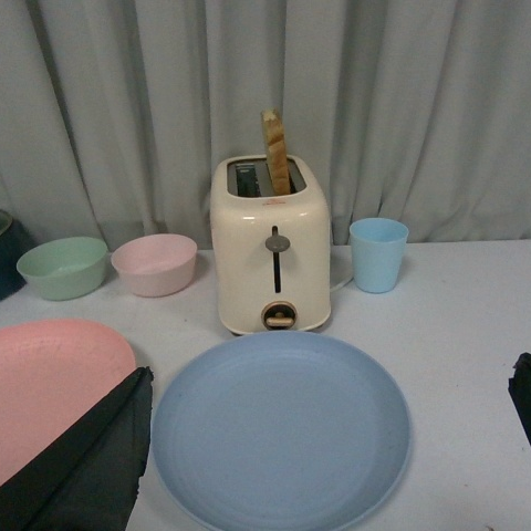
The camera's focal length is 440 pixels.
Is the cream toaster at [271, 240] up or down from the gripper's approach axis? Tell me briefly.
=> Shift down.
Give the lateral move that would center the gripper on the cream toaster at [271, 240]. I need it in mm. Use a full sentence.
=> Laterally, the cream toaster at [271, 240] lies away from the gripper tips by 15mm left.
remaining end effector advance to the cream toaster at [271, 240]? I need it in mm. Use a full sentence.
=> For the fingertips to be even with the cream toaster at [271, 240], the arm must advance 307mm.
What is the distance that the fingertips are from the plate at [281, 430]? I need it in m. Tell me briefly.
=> Straight-line range from the fingertips to the plate at [281, 430]: 0.323m.
